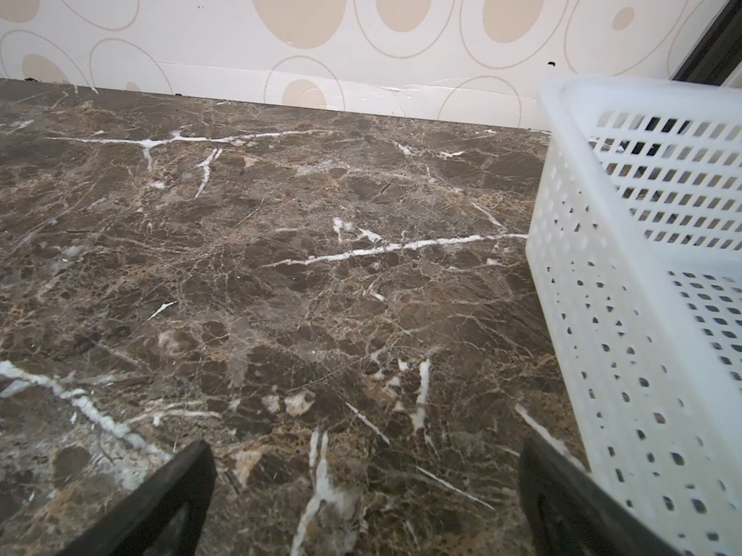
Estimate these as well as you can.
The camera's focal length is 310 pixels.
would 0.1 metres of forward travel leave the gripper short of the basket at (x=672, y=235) Yes
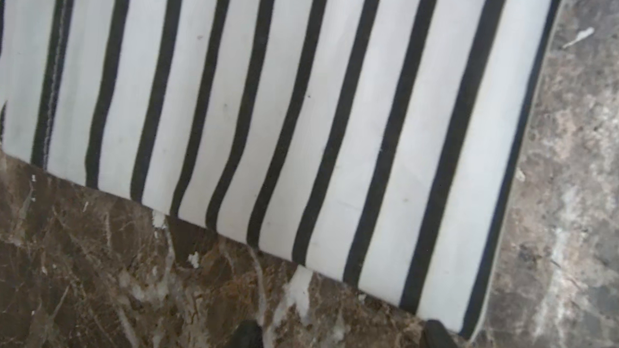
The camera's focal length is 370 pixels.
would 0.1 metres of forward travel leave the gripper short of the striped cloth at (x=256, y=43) No
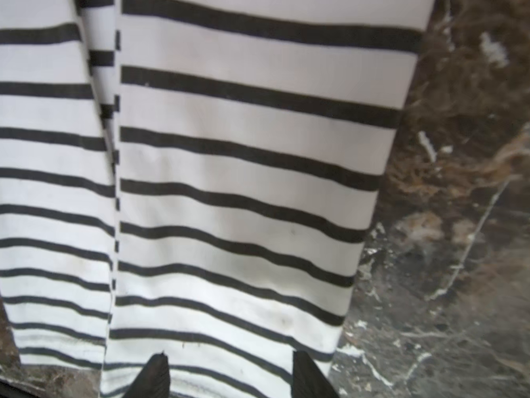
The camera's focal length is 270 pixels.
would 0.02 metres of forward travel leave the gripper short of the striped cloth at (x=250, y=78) Yes
